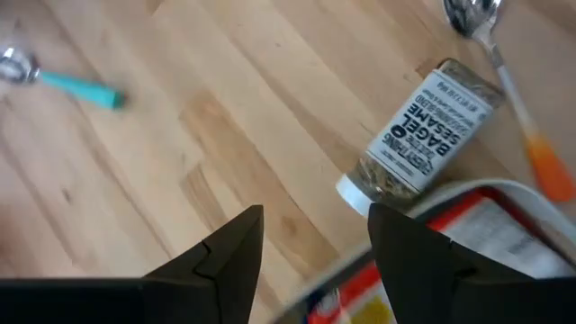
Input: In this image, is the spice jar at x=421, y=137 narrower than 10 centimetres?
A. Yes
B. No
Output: A.
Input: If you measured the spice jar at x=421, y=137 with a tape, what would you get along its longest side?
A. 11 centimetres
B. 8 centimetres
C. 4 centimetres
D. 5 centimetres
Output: A.
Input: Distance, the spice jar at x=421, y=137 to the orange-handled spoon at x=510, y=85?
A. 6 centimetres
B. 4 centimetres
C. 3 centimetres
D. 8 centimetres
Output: D.
